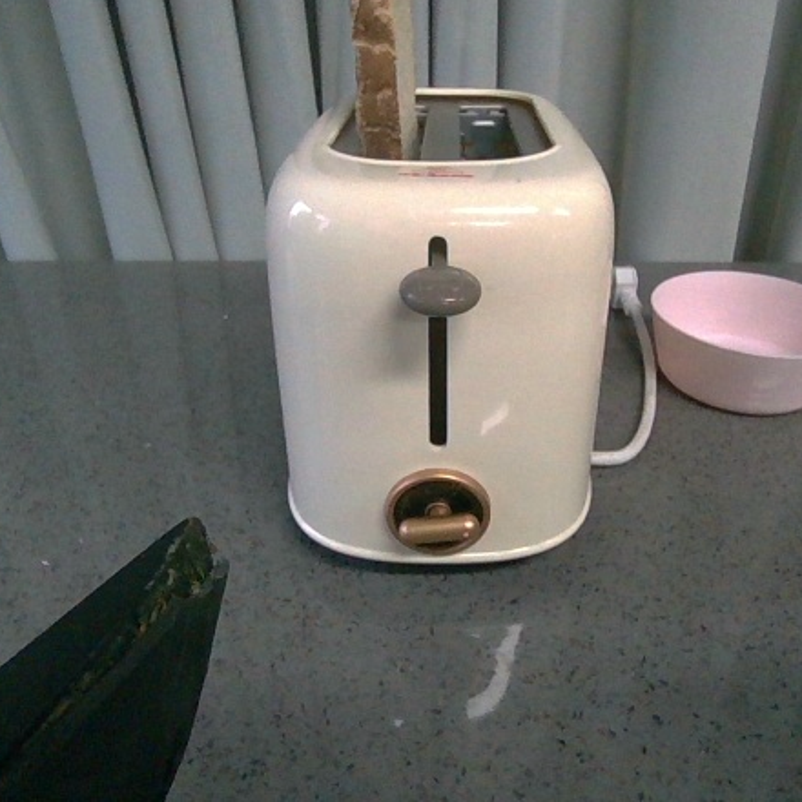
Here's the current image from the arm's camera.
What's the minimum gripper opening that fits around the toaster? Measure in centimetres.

around 11.6 cm

